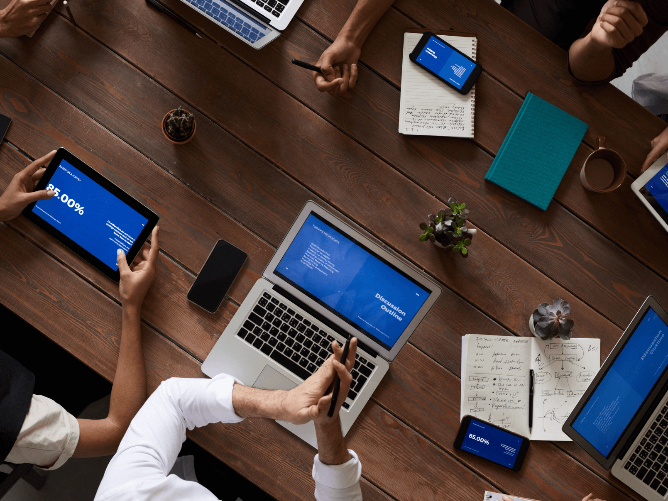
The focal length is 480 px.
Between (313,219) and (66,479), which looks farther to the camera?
(66,479)

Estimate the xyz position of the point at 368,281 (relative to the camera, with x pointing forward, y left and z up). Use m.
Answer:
(1.25, -0.09, -0.08)

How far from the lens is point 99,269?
53.1 inches

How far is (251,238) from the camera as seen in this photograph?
4.48 feet

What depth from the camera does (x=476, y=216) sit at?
4.53 ft

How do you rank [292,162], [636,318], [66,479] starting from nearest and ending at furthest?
[636,318] < [292,162] < [66,479]

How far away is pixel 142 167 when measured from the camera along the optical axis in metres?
1.38

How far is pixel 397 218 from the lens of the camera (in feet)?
4.51

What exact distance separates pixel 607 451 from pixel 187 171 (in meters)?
1.36

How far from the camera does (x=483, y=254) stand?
1.37 meters

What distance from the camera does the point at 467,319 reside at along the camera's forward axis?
1354 millimetres

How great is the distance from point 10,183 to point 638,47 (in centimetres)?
181

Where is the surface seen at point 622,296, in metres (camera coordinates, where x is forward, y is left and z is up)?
(1.38, -0.83, -0.13)

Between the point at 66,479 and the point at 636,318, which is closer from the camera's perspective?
the point at 636,318

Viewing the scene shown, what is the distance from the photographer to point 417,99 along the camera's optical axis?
1.39 metres

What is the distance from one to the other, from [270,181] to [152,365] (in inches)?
23.7

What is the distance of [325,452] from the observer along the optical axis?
3.95ft

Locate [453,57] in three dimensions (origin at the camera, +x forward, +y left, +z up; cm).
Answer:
(139, -35, 56)

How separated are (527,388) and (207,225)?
1.00 meters

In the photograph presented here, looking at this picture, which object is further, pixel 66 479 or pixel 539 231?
pixel 66 479

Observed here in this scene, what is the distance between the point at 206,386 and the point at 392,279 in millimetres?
550

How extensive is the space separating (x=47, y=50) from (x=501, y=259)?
56.2 inches

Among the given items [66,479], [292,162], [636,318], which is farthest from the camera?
[66,479]
